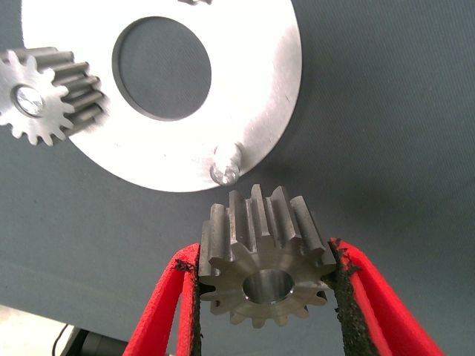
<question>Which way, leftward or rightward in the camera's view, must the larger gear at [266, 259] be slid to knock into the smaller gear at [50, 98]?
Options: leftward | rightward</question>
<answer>leftward</answer>
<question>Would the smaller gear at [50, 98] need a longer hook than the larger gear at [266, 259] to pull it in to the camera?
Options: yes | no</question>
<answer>yes</answer>
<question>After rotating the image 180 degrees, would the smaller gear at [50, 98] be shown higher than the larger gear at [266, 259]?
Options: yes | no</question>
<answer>no</answer>
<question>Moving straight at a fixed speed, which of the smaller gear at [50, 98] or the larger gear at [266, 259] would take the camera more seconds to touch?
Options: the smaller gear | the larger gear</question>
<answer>the smaller gear</answer>
